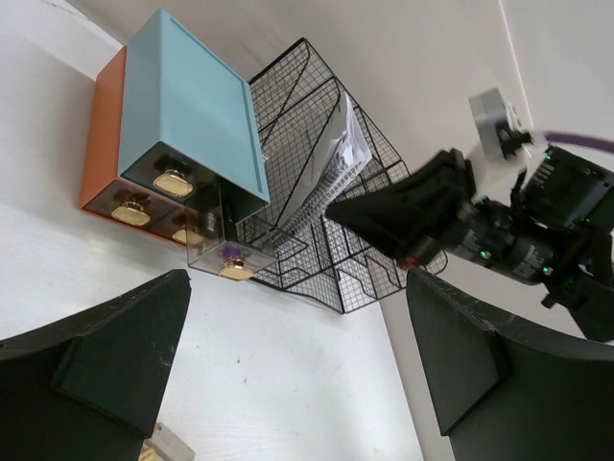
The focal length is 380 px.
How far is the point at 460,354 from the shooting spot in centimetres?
9.6

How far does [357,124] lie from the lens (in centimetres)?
58.5

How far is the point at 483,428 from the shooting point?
0.275ft

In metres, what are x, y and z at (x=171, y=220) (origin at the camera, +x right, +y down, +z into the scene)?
(-0.170, -0.019, 0.459)

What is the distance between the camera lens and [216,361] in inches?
18.88

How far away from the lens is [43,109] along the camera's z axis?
43.2 cm

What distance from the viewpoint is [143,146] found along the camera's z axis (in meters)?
0.364

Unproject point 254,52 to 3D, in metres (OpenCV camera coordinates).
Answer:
(-0.100, -0.333, 0.678)

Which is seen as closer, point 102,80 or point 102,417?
point 102,417

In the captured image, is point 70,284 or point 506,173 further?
point 70,284

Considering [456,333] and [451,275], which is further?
[451,275]

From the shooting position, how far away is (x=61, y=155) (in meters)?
0.425

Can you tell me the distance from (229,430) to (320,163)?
37.1 cm

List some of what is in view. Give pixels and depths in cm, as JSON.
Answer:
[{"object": "teal box", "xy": [193, 107], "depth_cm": 42.4}, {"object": "drawer", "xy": [225, 255], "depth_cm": 39.8}]

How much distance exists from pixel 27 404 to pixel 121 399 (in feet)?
0.110

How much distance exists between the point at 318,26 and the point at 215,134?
360 mm

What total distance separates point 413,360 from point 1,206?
2.882 feet

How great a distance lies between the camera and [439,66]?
77.4cm
